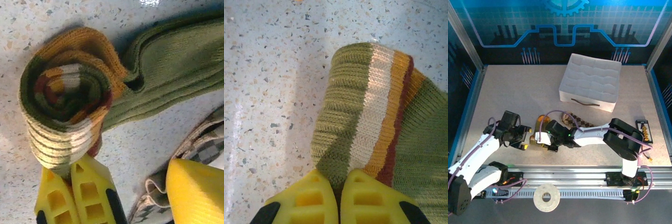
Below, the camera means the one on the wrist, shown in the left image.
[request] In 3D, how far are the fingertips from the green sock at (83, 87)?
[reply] I'd put it at 4.6 cm.
